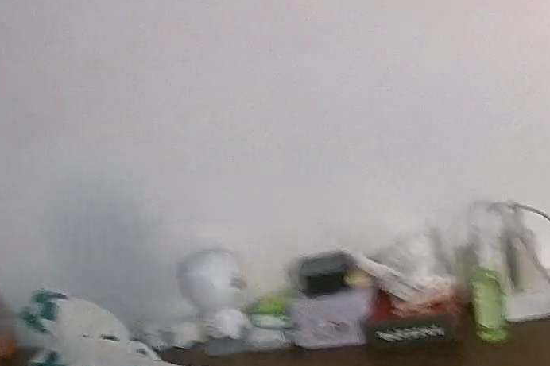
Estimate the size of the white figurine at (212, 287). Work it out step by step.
True span ≈ 12.3 cm
Edge pixels: (209, 249), (217, 338)
Span in pixels = √((217 - 209)² + (338 - 249)²) = 89 px
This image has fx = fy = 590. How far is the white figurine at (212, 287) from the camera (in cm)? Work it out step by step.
Depth = focal length · true span / span in pixels = 590 · 12.3 / 89 = 81.5 cm
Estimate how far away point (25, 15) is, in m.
0.785
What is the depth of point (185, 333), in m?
0.830
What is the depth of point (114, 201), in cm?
84.8
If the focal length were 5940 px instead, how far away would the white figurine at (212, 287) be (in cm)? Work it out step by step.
Depth = focal length · true span / span in pixels = 5940 · 12.3 / 89 = 820.9 cm
